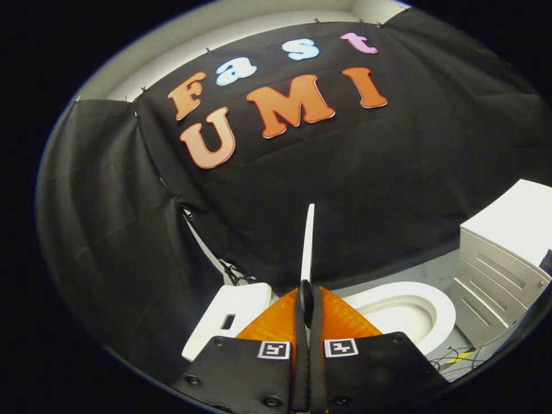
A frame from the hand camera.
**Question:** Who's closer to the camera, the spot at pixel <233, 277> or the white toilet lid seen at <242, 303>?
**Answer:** The white toilet lid seen at <242, 303>.

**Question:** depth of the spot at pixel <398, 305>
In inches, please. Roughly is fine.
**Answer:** 20 in.

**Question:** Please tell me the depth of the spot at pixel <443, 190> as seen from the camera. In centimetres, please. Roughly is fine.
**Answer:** 84 cm.

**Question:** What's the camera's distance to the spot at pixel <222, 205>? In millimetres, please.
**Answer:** 1191 mm.

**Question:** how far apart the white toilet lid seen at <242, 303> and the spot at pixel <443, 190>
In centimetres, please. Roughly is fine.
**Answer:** 134 cm.

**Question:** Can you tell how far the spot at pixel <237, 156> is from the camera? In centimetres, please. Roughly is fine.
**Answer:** 102 cm.

